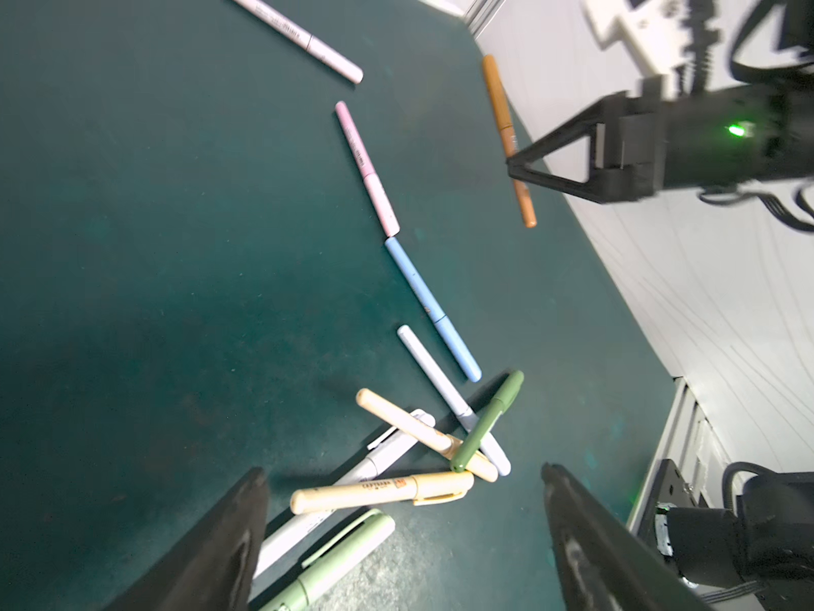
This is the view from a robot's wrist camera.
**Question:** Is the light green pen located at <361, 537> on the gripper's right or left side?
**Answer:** Left.

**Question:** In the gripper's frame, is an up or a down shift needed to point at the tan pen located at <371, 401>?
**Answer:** Down.

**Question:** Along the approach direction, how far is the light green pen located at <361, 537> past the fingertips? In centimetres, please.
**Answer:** 5.4cm.

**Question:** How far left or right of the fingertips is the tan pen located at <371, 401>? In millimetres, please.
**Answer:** Left 17mm.

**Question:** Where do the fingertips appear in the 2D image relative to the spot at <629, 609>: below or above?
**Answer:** Above.

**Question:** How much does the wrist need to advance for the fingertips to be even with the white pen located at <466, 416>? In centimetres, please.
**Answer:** 13.9cm.

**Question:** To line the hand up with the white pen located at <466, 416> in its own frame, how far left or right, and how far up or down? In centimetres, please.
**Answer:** Right 5.2cm / down 11.5cm.

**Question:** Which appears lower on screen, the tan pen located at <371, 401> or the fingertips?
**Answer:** The fingertips.

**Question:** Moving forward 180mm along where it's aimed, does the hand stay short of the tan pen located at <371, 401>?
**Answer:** No.

